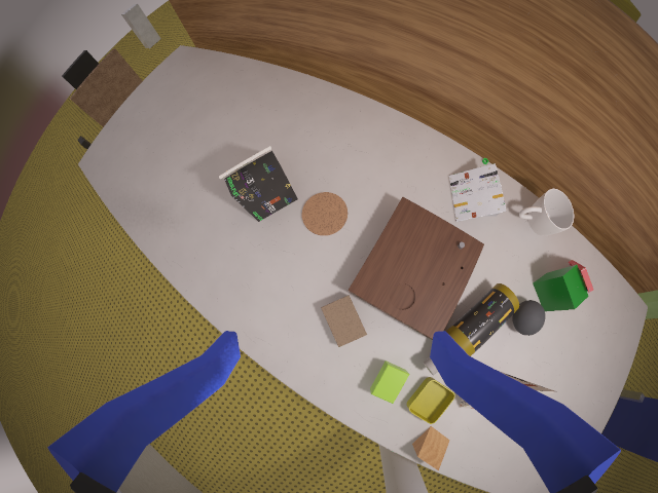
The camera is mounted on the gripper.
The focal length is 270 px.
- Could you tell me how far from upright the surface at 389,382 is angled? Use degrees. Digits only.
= 90
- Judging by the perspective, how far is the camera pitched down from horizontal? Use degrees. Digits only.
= 75
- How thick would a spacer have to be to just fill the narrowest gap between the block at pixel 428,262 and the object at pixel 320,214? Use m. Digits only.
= 0.071
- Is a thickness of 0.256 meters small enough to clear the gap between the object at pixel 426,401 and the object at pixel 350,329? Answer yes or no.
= No
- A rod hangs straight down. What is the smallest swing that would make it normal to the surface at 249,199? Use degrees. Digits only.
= 90
